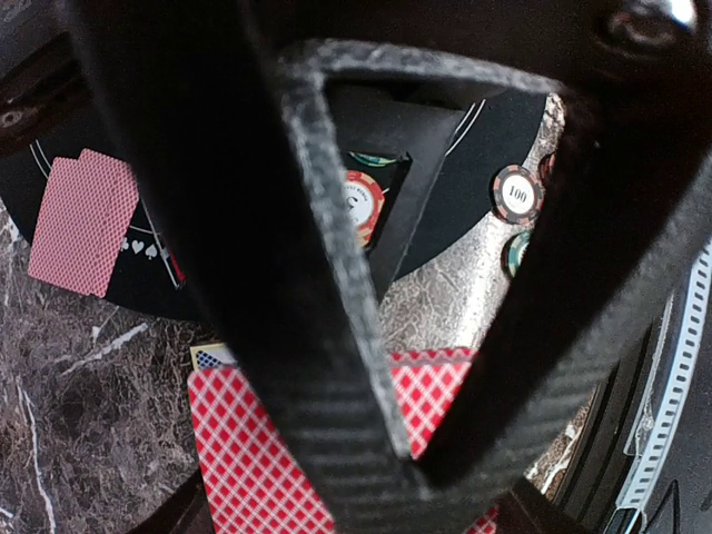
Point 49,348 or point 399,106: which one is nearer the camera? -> point 399,106
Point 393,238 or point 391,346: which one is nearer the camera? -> point 393,238
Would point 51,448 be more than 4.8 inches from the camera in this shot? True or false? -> true
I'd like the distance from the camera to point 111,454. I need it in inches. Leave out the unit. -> 8
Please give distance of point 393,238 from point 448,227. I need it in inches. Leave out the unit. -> 5
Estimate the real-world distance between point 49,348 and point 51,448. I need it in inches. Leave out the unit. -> 3
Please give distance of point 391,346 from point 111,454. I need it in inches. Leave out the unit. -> 8
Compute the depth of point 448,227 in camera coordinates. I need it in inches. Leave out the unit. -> 9
